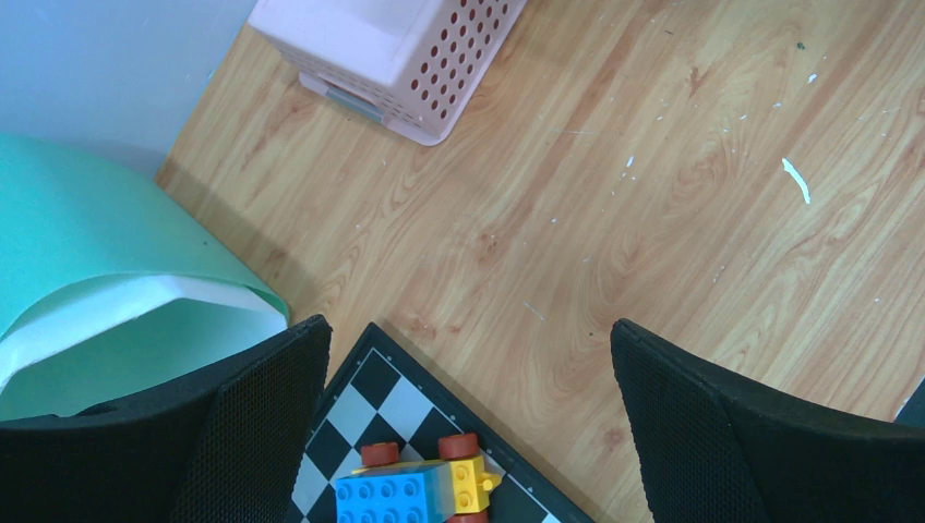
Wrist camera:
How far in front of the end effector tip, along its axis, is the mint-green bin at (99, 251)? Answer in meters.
Around 0.122 meters to go.

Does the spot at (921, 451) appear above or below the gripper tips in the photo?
The spot at (921, 451) appears below the gripper tips in the photo.

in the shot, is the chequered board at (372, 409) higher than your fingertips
No.

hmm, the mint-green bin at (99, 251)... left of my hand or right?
Should be left.

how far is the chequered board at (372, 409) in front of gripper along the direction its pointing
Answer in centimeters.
Looks like 6.9 centimeters.

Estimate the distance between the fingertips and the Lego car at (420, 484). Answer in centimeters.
About 16.7 centimeters from the Lego car at (420, 484).

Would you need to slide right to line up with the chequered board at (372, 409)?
No

